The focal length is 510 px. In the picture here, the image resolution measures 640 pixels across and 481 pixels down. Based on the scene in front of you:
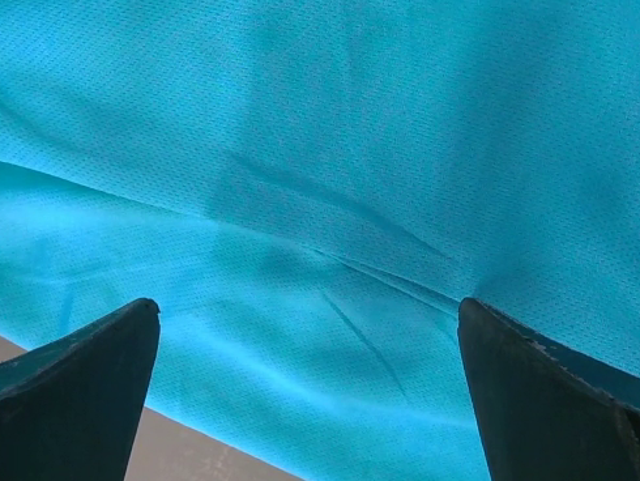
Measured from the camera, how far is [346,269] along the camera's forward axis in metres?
0.176

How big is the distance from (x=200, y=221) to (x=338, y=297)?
56 millimetres

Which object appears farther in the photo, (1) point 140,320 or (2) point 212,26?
(2) point 212,26

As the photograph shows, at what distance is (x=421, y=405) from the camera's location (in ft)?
0.621

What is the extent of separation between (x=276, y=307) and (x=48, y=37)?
4.68 inches

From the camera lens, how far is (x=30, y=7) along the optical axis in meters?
0.164

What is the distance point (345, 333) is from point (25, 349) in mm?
144

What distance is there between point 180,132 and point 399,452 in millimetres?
144

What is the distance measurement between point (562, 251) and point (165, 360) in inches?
5.91

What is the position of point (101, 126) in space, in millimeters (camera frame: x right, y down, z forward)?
(-75, -39, 174)

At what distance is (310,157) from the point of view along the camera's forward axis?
161 mm

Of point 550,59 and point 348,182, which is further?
point 348,182

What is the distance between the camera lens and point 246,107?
0.529 ft

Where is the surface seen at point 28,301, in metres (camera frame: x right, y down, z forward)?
(-0.118, 0.024, 0.205)

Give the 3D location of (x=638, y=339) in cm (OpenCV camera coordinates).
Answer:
(9.2, 2.8, 14.6)

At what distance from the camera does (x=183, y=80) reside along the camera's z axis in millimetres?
163

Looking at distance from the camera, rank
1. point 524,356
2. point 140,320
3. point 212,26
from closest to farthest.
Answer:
1. point 524,356
2. point 140,320
3. point 212,26

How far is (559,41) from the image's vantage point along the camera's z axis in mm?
137

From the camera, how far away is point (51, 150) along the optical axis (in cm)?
17.9

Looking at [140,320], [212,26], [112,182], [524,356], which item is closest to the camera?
[524,356]

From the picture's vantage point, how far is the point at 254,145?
0.164 metres

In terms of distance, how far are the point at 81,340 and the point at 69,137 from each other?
0.099m

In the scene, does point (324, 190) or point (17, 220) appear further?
point (17, 220)
